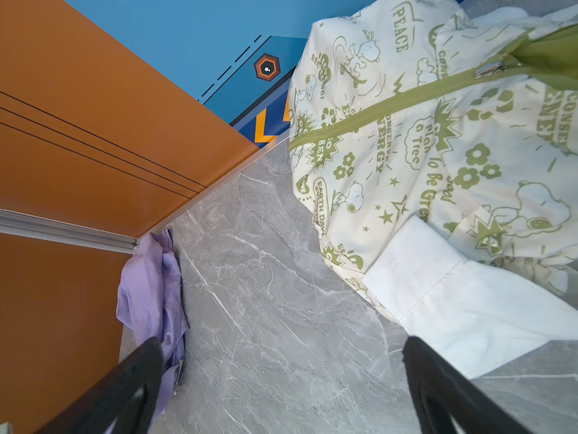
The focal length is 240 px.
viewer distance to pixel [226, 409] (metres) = 0.410
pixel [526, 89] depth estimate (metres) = 0.178
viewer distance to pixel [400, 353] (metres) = 0.286
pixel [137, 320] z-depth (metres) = 0.603
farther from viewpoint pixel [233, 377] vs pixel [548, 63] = pixel [233, 377]
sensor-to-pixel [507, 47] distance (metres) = 0.200
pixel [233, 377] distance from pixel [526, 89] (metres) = 0.496
